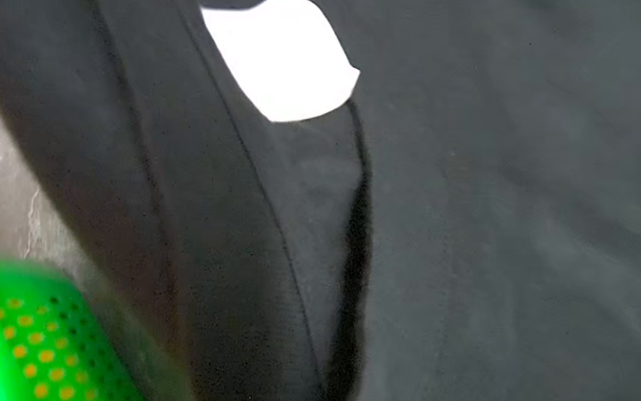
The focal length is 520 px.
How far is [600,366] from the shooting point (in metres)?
0.180

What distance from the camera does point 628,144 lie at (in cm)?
18.0

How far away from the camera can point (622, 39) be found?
0.602 ft

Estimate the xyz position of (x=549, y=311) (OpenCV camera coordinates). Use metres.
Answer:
(0.084, 0.038, 0.180)

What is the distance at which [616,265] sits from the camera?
180 mm

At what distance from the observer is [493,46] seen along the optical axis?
0.187 m

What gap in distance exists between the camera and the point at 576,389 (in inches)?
7.08

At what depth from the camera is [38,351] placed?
0.188m

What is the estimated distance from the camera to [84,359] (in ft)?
0.691

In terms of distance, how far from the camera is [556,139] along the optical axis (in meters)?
0.181

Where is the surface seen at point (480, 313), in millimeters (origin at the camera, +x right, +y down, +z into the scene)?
(58, 38, 178)

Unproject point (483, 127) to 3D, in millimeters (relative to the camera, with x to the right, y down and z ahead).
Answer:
(60, -25, 185)
